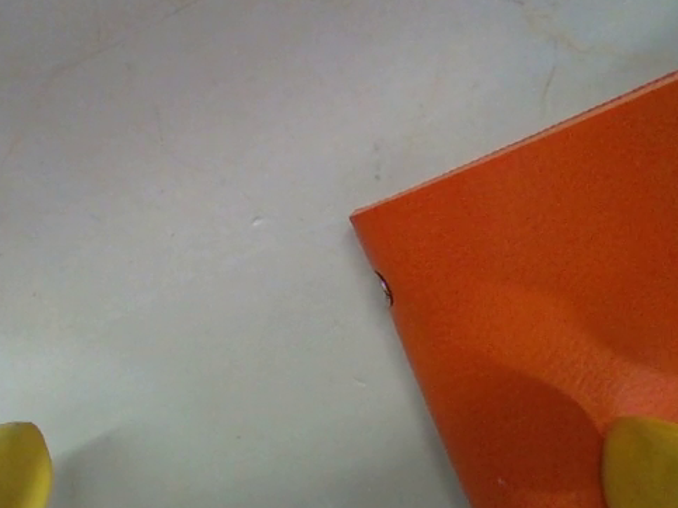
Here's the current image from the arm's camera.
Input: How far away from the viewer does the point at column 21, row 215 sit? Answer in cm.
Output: Its depth is about 10.4 cm.
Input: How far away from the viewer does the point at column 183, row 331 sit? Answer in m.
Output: It's roughly 0.105 m from the lens.
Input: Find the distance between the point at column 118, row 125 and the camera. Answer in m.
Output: About 0.102 m.
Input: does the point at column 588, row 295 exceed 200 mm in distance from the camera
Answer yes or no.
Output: No.
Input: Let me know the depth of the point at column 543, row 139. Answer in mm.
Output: 90 mm from the camera.
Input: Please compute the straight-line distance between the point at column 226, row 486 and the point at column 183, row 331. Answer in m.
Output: About 0.032 m, straight-line.
